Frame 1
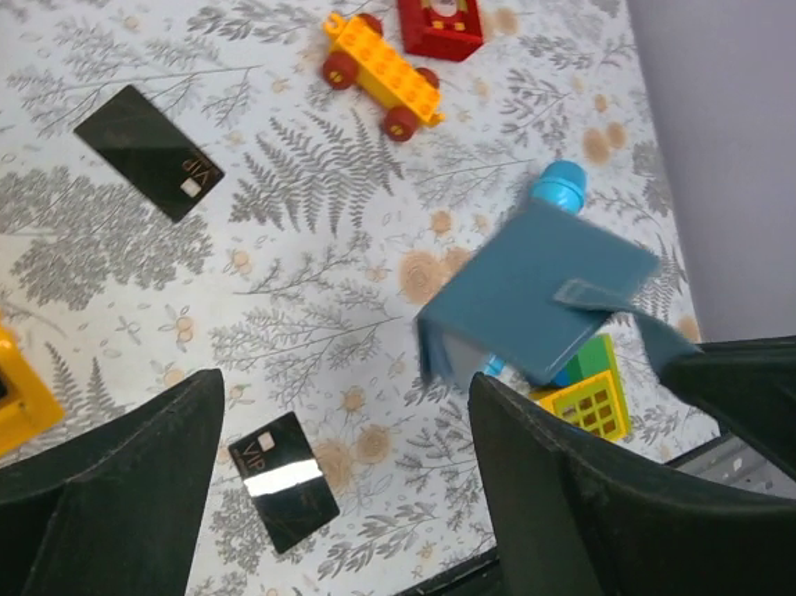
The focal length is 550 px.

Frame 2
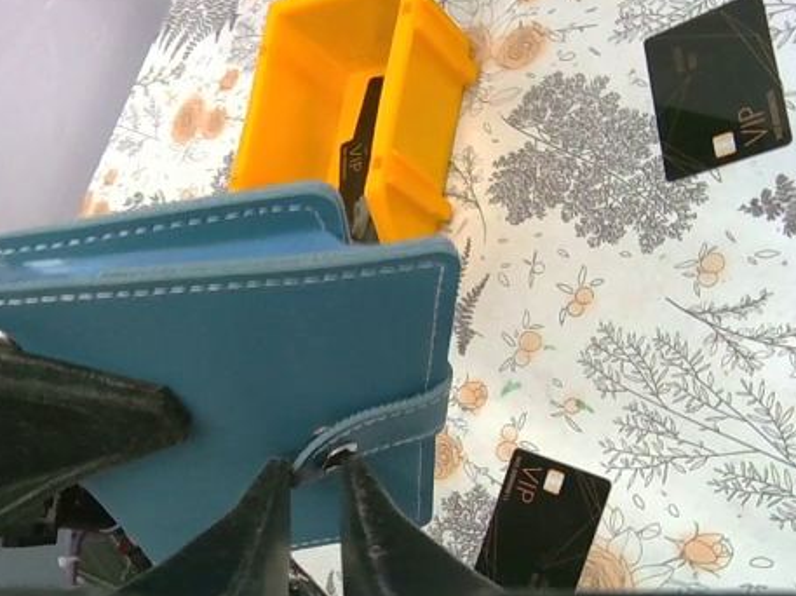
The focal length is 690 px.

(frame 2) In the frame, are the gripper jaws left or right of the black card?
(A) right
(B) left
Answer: B
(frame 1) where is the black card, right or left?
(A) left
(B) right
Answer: A
